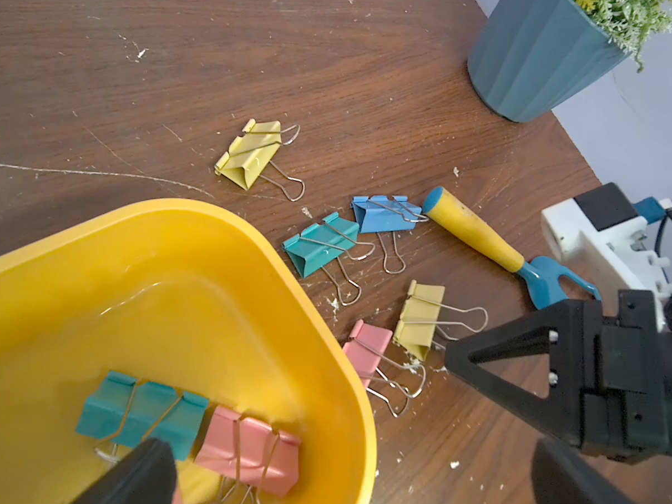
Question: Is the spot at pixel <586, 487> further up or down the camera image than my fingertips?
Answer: In the camera image, the spot at pixel <586, 487> appears further down.

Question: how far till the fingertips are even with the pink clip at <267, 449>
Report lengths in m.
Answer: The pink clip at <267, 449> is 0.065 m ahead.

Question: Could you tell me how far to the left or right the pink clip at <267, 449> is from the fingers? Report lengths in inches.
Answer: My estimate is 1.7 in left.

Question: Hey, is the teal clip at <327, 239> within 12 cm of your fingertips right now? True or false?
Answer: false

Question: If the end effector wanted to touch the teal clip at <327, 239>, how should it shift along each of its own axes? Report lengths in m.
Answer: Move the gripper 0.015 m left, 0.035 m down and 0.169 m forward.

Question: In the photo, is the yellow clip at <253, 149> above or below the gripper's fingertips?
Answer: In the photo, the yellow clip at <253, 149> is above the gripper's fingertips.

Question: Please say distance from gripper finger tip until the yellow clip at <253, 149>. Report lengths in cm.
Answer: Looks like 20.6 cm.

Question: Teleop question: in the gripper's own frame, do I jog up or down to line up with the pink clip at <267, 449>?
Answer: You'd move down.

